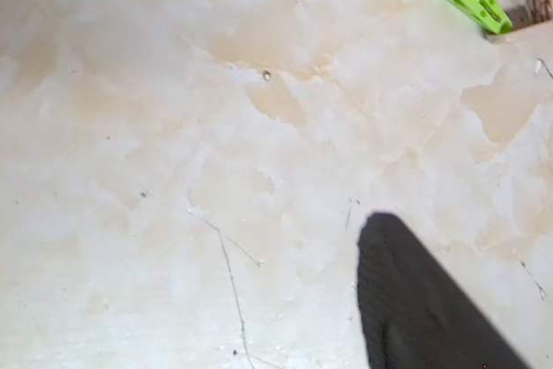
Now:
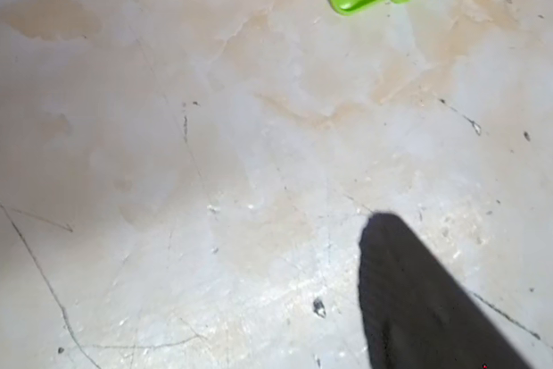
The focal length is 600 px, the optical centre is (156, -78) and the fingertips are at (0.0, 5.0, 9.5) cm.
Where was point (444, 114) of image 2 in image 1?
[522, 275]
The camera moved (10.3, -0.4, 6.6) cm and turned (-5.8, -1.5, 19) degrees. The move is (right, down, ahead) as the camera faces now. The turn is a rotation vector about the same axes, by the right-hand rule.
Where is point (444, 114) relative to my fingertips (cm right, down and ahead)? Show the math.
Match in image 1: (522, 275)
Lens distortion: small
Corrected for the turn = (522, 275) rotated by (5.8, 1.5, -19) degrees = (611, 70)
Parallax in x = 611 − 444 = 167 px
Pixels from centre = 611 − 156 = 455 px
Depth = (focal length × move right − pixels from centre × move ahead) / parallax = (600 × 10.3 − 455 × 6.6) / 167 = (6180 − 3003) / 167 = 3177 / 167 = 19.0 cm
Right of the camera ≈ 9.1 cm
Down from the camera ≈ 5.7 cm
From the fingertips = (right, down, depth) − fingertips = (9.1, 5.7, 19.0) − (0.0, 5.0, 9.5) = (9.1, 0.7, 9.5) cm
Between the fingers? no
